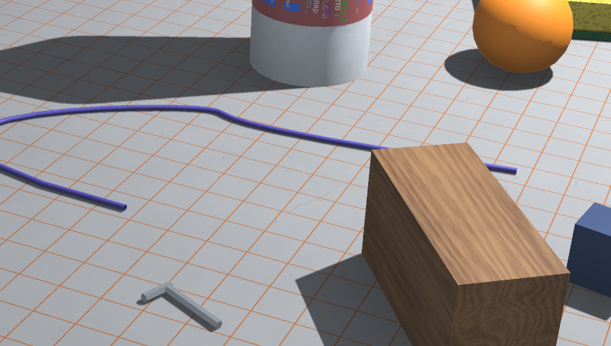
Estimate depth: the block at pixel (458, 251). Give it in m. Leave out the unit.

0.488

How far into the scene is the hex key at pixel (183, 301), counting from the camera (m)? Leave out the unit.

0.539

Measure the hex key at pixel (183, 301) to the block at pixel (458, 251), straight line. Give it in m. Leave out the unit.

0.129

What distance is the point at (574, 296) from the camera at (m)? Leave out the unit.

0.566

